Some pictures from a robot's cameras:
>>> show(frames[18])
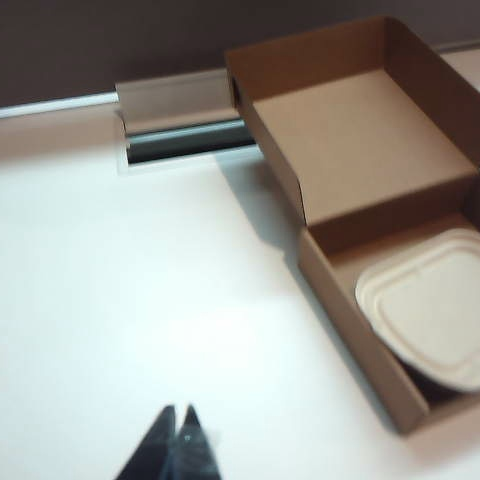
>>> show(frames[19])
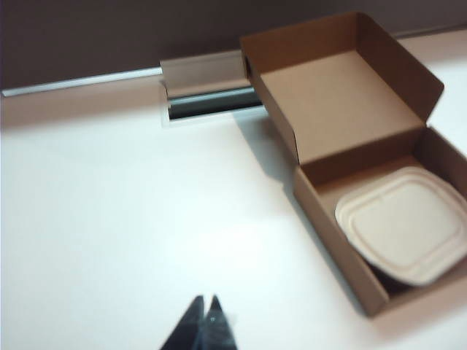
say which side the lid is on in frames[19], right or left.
Right

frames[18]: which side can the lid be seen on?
Right

